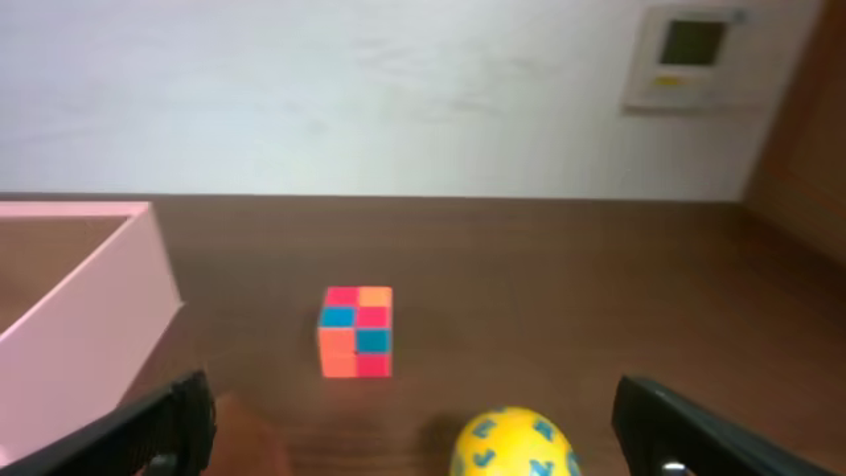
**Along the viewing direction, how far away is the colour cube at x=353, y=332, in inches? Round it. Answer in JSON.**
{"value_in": 12}

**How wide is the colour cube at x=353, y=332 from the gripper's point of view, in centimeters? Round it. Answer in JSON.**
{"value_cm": 5}

